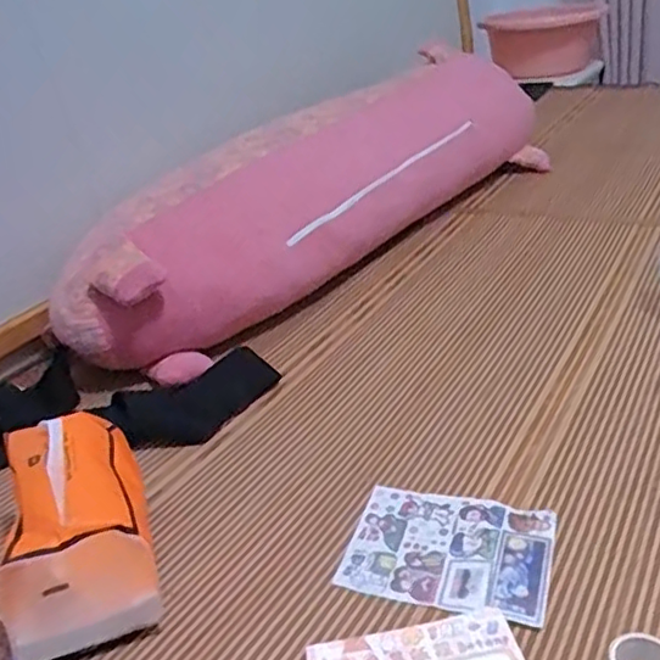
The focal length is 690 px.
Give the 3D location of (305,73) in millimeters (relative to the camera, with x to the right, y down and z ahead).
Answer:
(-53, -546, 1468)

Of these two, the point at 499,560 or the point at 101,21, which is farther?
the point at 101,21

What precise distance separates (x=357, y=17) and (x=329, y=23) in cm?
7.7

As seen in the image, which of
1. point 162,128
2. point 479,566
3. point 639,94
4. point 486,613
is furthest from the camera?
point 639,94

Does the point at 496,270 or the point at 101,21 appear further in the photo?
the point at 101,21

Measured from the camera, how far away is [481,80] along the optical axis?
1.119 m

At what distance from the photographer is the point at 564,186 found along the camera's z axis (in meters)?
1.076

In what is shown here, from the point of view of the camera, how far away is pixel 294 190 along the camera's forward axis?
809mm

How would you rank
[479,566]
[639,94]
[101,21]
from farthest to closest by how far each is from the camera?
[639,94] > [101,21] > [479,566]

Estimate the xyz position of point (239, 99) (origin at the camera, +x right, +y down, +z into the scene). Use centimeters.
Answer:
(-17.7, -45.0, 134.5)

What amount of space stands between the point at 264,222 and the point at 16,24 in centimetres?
34.2

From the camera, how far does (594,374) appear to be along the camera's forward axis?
654 mm

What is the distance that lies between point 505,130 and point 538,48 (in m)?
0.805

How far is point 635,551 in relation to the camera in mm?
466

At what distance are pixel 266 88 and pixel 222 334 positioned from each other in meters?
0.802

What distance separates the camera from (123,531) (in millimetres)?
408

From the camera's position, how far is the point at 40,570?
404mm

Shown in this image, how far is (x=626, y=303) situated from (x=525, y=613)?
0.445 m

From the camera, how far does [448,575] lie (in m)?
0.462

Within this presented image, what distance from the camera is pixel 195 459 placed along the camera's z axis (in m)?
0.609

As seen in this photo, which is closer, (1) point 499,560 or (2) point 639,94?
(1) point 499,560

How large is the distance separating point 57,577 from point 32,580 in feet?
0.046

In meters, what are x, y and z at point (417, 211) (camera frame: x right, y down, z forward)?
(0.124, -0.169, 0.983)
